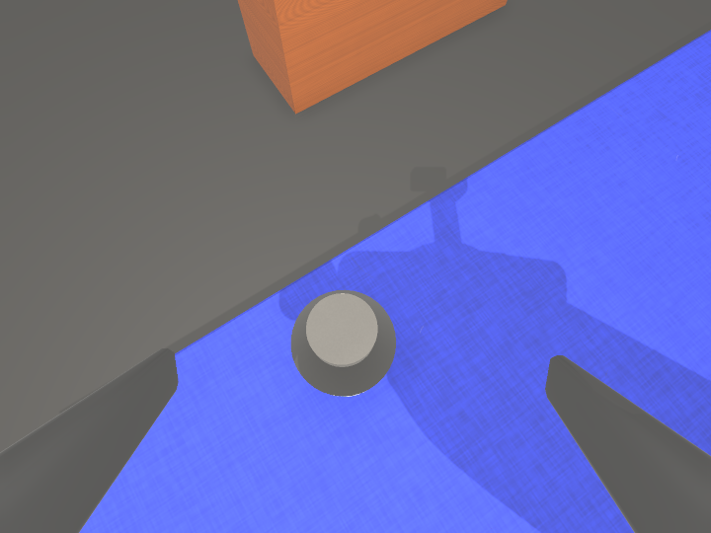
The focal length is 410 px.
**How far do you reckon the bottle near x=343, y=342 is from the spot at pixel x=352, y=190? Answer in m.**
around 1.049 metres

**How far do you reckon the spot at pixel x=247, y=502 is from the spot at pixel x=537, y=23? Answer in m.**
around 1.654 metres

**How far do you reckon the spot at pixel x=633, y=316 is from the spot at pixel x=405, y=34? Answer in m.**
around 1.198 metres

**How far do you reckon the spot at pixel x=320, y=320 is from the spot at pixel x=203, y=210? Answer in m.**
around 1.091 metres

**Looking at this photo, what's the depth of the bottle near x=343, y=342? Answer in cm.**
around 16.8 centimetres

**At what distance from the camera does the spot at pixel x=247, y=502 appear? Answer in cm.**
around 26.7 centimetres

